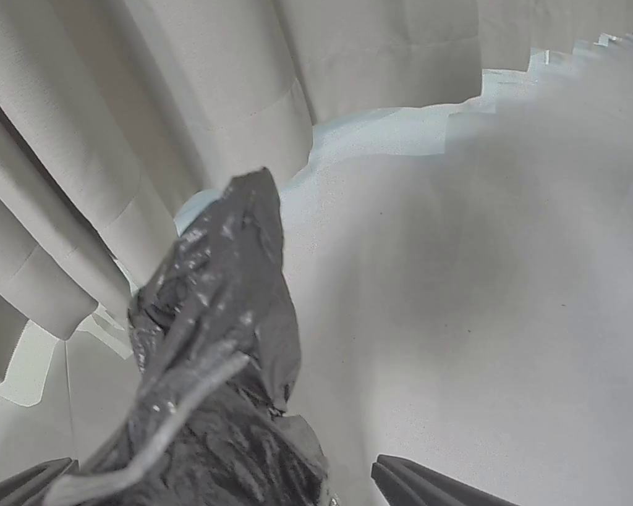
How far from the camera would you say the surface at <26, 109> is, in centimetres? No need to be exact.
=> Somewhere near 13 centimetres.
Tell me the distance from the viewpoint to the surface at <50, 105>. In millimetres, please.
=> I'd estimate 140 millimetres.
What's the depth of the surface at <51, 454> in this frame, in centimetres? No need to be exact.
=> It's about 17 centimetres away.
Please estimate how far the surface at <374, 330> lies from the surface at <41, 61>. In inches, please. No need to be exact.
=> Roughly 11 inches.
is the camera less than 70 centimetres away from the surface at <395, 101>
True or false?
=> true
